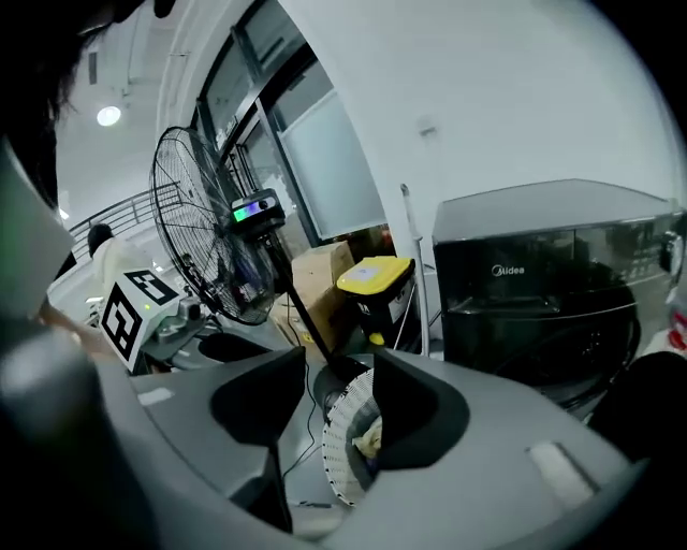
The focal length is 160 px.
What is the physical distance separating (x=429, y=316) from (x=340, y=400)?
2.243 ft

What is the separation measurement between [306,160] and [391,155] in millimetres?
1006

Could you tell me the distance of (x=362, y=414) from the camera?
50.8 cm

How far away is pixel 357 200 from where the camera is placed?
1377 mm

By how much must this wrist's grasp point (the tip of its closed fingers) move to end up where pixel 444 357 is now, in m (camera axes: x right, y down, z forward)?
(0.239, 0.141, 0.193)

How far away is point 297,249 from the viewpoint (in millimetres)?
2093

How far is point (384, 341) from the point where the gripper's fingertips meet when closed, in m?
1.035

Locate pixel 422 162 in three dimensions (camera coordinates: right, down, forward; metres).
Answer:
(0.433, -0.566, 0.714)

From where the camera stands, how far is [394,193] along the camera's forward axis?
0.872 m

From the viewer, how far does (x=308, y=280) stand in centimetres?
132.1

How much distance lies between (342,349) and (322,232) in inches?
47.41

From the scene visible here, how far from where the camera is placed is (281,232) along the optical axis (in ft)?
6.878

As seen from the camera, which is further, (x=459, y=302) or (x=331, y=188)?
(x=331, y=188)

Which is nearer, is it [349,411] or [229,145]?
[349,411]

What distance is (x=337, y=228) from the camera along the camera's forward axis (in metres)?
1.641

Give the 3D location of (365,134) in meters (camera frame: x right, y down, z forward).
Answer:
(0.145, -0.781, 0.776)

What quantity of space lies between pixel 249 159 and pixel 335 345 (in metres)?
2.492

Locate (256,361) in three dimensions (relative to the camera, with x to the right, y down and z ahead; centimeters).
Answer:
(-4.0, 4.3, 6.6)

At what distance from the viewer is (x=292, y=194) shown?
63.97 inches

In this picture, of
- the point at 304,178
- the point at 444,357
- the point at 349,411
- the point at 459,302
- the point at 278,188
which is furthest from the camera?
the point at 278,188

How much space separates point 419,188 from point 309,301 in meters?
0.953

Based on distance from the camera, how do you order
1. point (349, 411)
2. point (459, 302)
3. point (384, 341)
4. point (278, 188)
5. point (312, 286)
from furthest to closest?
point (278, 188) → point (312, 286) → point (384, 341) → point (349, 411) → point (459, 302)

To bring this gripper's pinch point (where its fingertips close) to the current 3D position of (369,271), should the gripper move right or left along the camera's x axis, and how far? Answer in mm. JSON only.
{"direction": "right", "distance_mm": 180}

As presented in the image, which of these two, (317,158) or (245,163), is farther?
(245,163)

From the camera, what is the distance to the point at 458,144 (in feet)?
1.885

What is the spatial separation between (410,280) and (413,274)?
46mm

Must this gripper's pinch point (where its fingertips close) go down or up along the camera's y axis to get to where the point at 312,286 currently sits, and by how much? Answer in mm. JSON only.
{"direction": "down", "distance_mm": 77}
